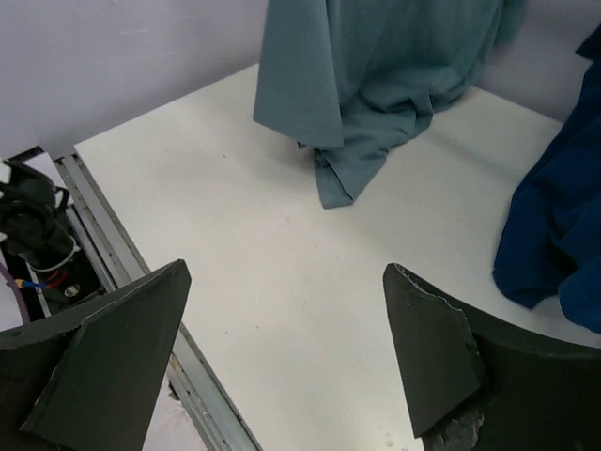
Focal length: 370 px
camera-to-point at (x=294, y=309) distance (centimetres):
46
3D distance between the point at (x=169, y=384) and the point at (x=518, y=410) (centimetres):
42
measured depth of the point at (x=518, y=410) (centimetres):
6
